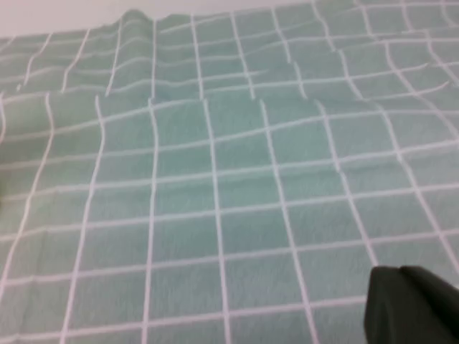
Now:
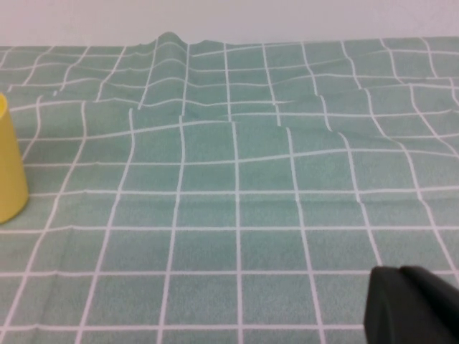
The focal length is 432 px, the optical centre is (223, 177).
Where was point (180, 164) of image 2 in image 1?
[154, 150]
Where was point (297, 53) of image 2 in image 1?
[268, 18]
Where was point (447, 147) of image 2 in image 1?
[426, 104]
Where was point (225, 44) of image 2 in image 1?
[192, 16]
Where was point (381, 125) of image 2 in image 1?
[357, 87]
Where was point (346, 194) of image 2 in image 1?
[325, 164]
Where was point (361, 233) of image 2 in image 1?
[342, 204]
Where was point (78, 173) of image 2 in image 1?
[48, 170]
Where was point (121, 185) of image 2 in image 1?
[94, 179]
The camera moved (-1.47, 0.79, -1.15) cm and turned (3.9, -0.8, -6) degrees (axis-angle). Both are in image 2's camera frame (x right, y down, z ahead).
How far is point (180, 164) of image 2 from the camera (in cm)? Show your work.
Match in image 1: (154, 150)
Lens distortion: small
Without the rotation = (154, 150) rotated by (-3.9, 0.8, 6) degrees = (162, 173)
Disparity in x = 162 − 180 = -18 px
Pixels from centre = 162 − 223 = -61 px
Depth = (focal length × move right − pixels from centre × move ahead) / disparity = (432 × (-1.47) − (-61) × (-1.15)) / (-18) = (-635.04 − 70.15) / (-18) = -705.19 / (-18) = 39.2 cm
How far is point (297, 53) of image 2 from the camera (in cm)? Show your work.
Match in image 1: (268, 18)
Lens distortion: small
Without the rotation = (268, 18) rotated by (-3.9, 0.8, 6) degrees = (288, 56)
Disparity in x = 288 − 297 = -9 px, too small to triangulate
Depth ≈ 55.3 cm
